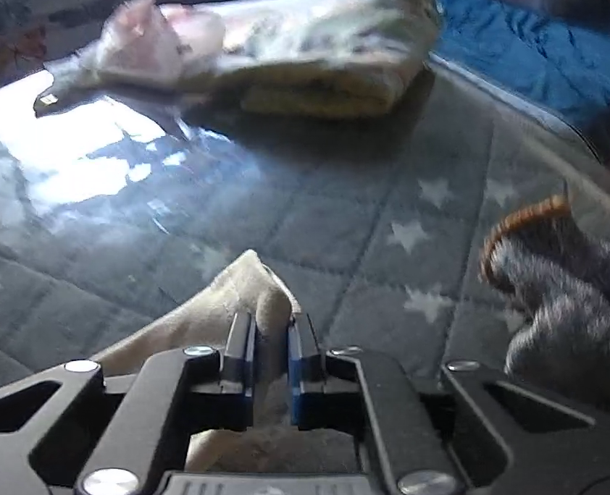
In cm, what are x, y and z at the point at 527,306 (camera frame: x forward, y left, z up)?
(19.6, -8.7, -2.4)

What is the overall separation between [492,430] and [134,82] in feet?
1.595

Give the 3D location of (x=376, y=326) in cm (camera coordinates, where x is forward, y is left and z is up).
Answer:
(23.9, -3.2, -3.6)

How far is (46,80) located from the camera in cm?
55.3

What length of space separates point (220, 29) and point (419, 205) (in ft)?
0.940

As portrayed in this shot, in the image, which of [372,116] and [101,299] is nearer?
[101,299]

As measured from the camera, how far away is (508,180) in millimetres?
301

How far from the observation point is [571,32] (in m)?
1.136

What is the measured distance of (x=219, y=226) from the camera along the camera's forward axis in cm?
30.8

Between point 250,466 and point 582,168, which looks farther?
point 582,168

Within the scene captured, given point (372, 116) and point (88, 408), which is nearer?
point (88, 408)

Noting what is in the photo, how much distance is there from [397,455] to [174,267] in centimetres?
23.7

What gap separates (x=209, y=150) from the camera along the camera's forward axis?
37.3 centimetres

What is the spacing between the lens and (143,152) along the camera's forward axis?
0.388 meters

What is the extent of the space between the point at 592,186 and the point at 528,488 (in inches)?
10.84

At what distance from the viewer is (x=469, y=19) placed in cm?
125.7

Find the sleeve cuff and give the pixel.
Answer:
(262, 290)

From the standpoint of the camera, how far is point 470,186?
30.4 cm
